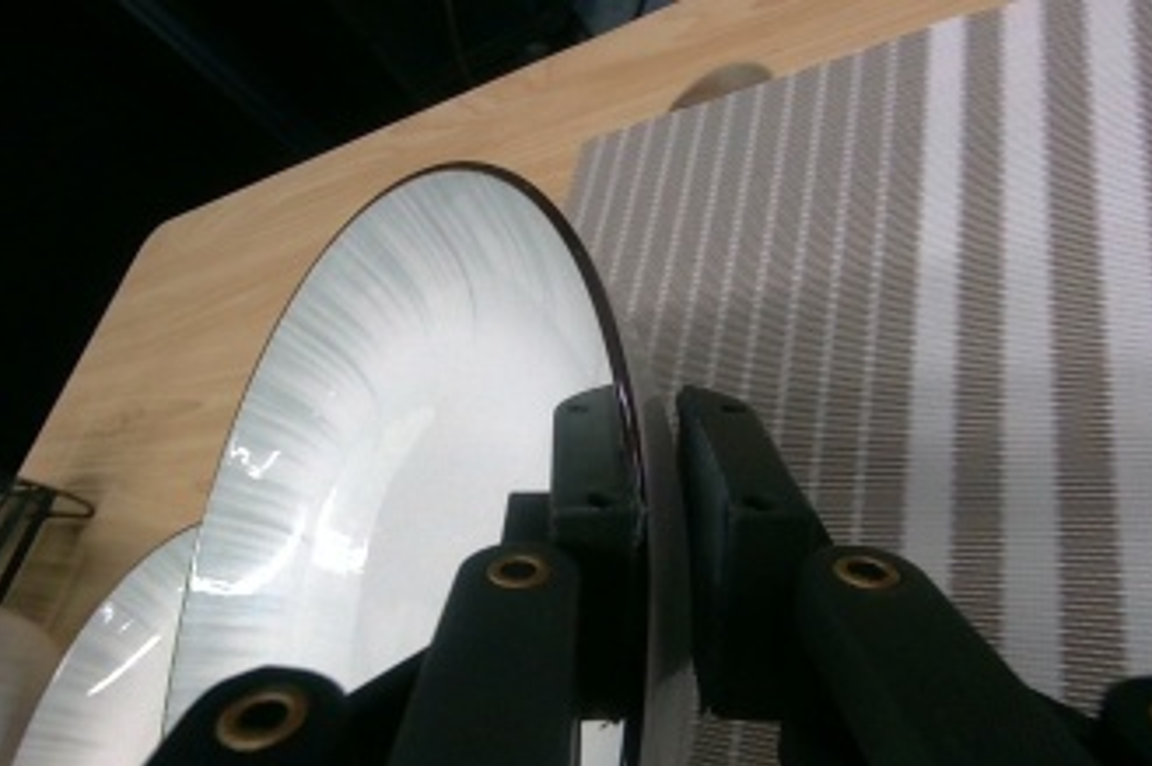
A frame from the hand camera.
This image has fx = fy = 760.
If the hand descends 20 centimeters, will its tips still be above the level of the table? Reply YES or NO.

NO

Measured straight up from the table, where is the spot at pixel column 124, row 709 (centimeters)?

about 1.8 centimeters

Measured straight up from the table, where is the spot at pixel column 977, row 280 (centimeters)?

about 0.0 centimeters

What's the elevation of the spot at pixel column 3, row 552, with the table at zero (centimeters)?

about 3.4 centimeters

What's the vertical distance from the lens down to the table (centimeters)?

about 20.1 centimeters

